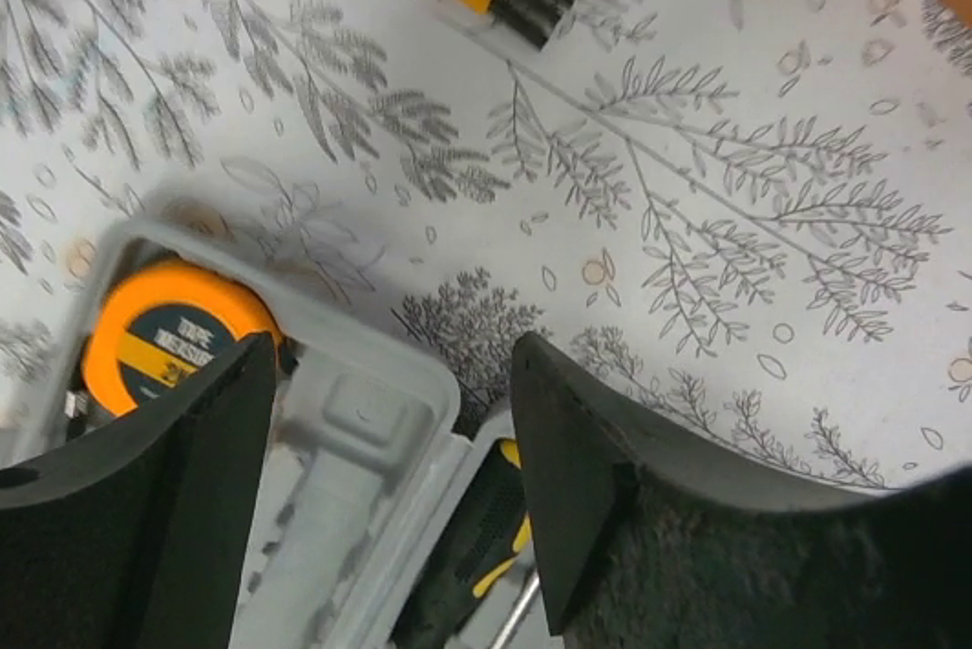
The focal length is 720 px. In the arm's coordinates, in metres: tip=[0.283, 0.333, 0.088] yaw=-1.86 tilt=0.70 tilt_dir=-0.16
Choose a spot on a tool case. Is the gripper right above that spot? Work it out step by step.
Tool case: at (369, 472)
Where the gripper would land: (421, 267)
Offset right in the image ≈ -0.016 m
Offset up in the image ≈ -0.066 m
Image right, in the arm's axes = (cos(yaw), sin(yaw)) = (cos(-1.86), sin(-1.86)) = (-0.285, -0.958)
Image up, in the arm's axes = (-sin(yaw), cos(yaw)) = (0.958, -0.285)
Move = offset right × image right + offset up × image up = -0.016 × (-0.285, -0.958) + (-0.066) × (0.958, -0.285) = (-0.059, 0.034) m
Goal = tip + move = (0.283, 0.333) + (-0.059, 0.034) = (0.224, 0.367) m
Length of the move = √((-0.059)² + 0.034²) = 0.068 m
Lined up (within 0.02 m)? 0.068 ≥ 0.02, so no
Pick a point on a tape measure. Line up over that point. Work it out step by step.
Tape measure: at (174, 313)
Where the gripper would land: (421, 267)
Offset right in the image ≈ -0.072 m
Offset up in the image ≈ -0.010 m
Image right, in the arm's axes = (cos(yaw), sin(yaw)) = (cos(-1.86), sin(-1.86)) = (-0.285, -0.958)
Image up, in the arm's axes = (-sin(yaw), cos(yaw)) = (0.958, -0.285)
Move = offset right × image right + offset up × image up = -0.072 × (-0.285, -0.958) + (-0.010) × (0.958, -0.285) = (0.011, 0.072) m
Goal = tip + move = (0.283, 0.333) + (0.011, 0.072) = (0.294, 0.405) m
Length of the move = √(0.011² + 0.072²) = 0.073 m
Lined up already (within 0.02 m)? 0.073 ≥ 0.02, so no
